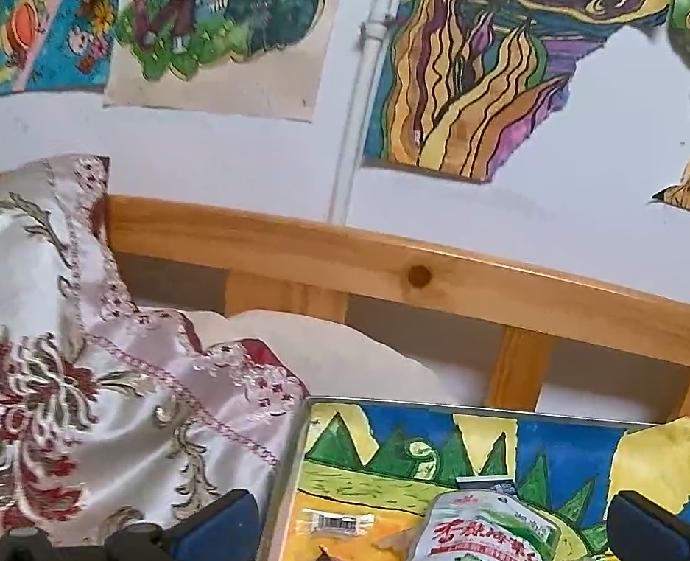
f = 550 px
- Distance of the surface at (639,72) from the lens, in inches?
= 17.6
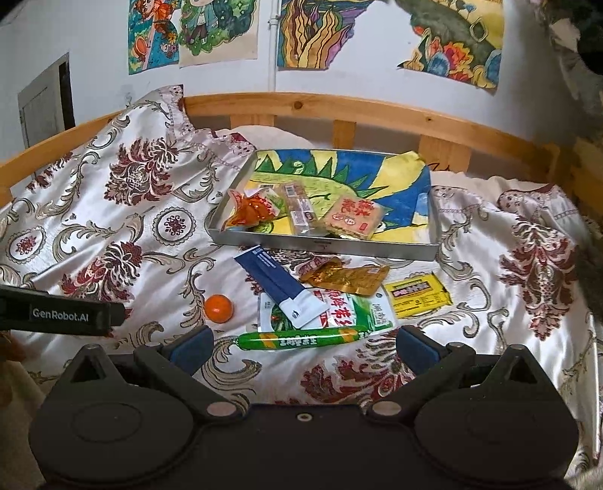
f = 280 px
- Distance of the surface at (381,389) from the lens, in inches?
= 8.5
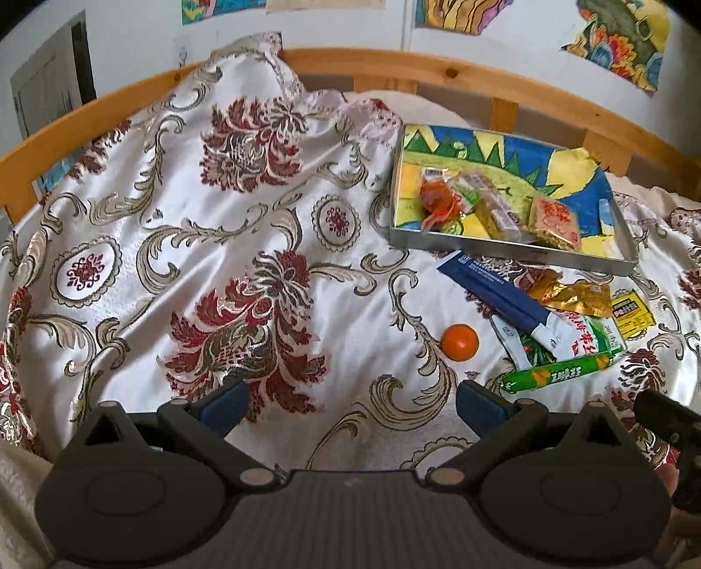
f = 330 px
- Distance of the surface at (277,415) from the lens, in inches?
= 8.6
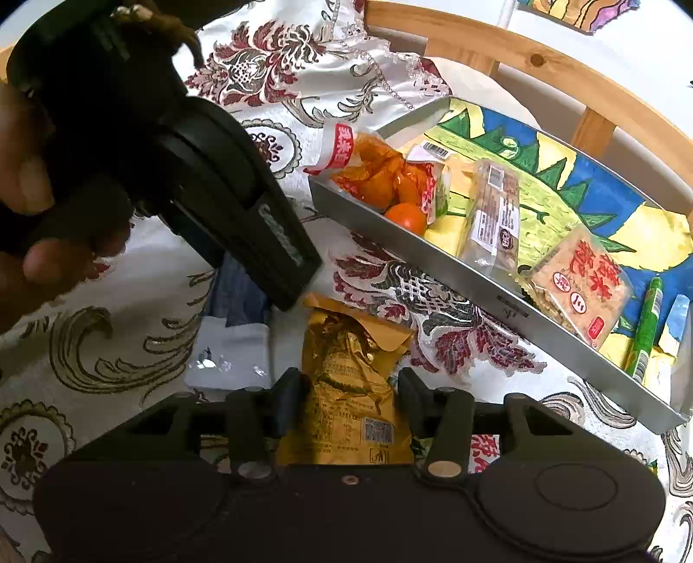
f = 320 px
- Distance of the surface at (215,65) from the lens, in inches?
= 11.9
